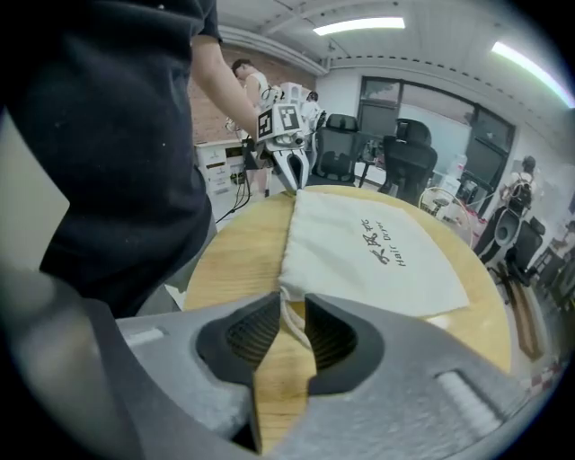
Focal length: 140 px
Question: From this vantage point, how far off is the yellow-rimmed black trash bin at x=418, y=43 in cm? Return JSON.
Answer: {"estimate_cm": null}

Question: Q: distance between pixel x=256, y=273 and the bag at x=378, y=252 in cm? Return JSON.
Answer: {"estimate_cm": 17.7}

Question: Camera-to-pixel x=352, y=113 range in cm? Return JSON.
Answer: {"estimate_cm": 259.2}

